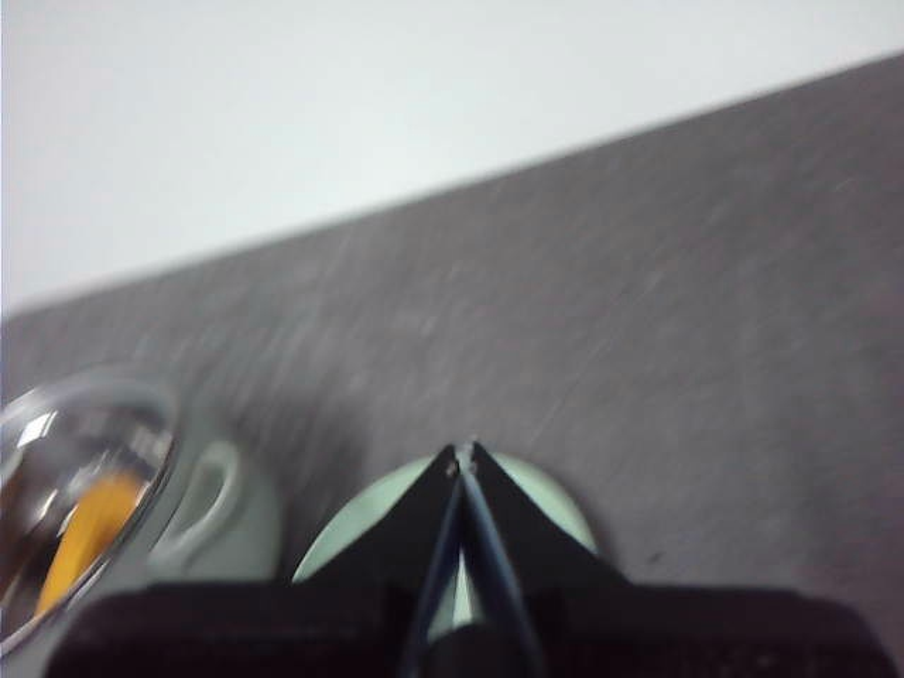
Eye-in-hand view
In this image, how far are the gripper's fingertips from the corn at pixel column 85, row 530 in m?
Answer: 0.403
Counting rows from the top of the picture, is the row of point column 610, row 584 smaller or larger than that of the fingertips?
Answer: larger
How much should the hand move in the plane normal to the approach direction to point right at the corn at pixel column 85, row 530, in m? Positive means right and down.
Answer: (-0.253, 0.204)
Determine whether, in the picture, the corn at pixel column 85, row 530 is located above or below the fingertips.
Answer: below
